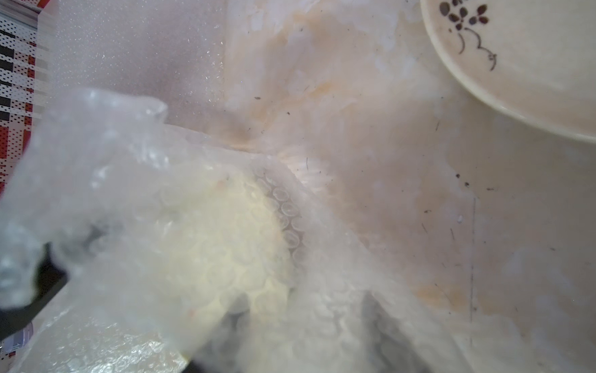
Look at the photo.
From the camera's point of view, how much farther is the spot at (x=130, y=51) than the spot at (x=538, y=13)? Tell me briefly.
Close to 7.4 inches.

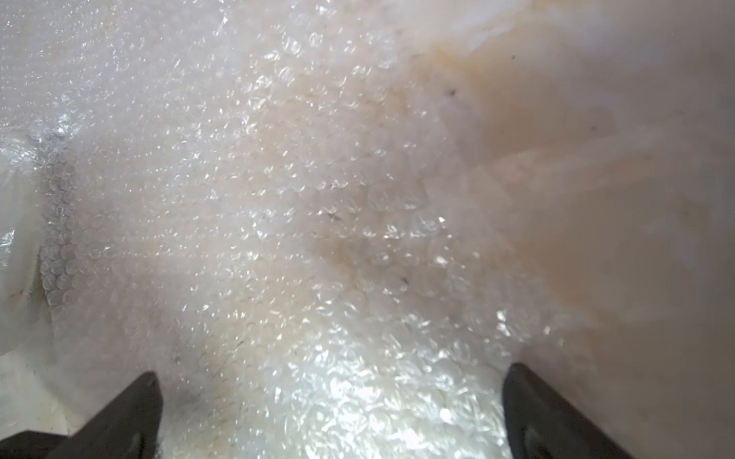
From the camera's point of view, how much farther is the spot at (x=246, y=166) than the spot at (x=729, y=233)? Tell me briefly.
Close to 2.5 inches.

